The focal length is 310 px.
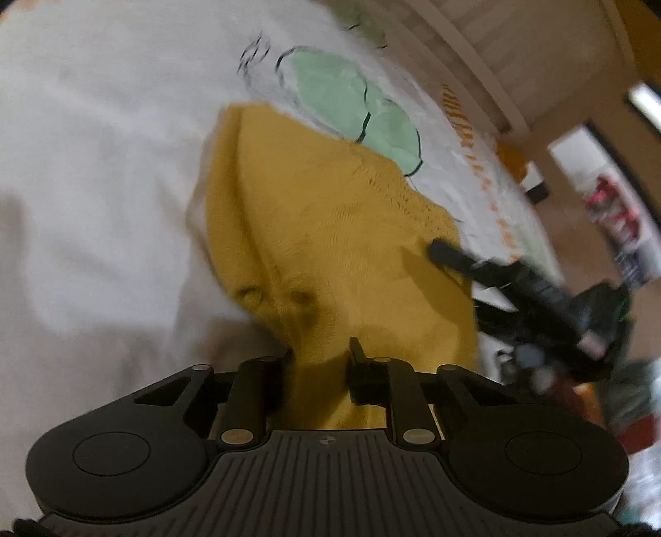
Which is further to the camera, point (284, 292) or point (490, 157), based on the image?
point (490, 157)

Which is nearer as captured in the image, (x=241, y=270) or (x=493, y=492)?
(x=493, y=492)

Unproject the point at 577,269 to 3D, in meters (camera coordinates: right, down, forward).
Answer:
(0.844, -0.020, 0.775)

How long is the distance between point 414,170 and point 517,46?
1052mm

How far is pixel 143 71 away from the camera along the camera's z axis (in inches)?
5.59

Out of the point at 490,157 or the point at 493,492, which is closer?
the point at 493,492

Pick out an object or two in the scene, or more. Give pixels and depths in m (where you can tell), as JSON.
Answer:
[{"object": "small mustard-yellow knit garment", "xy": [331, 231]}, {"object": "white bedsheet", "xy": [103, 165], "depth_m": 0.106}]

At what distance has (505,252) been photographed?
476mm

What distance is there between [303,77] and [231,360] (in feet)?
1.022

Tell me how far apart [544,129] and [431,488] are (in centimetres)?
146.9

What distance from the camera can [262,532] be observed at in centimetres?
3.5

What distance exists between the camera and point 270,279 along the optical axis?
0.433 feet

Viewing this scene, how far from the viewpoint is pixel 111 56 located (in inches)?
4.96

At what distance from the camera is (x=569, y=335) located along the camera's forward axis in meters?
0.160

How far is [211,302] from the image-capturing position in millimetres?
121

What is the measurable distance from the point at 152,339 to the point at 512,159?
133.8cm

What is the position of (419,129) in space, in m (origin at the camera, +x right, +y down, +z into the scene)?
(0.151, -0.238, 0.444)

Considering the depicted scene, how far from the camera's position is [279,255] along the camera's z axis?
0.137 meters
